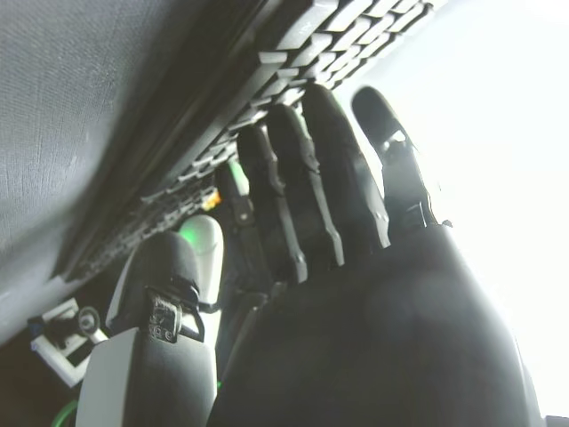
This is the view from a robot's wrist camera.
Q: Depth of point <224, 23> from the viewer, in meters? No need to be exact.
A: 0.08
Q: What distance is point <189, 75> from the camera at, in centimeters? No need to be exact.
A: 10
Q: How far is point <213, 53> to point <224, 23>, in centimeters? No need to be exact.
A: 1
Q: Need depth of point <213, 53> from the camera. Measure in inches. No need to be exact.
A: 4
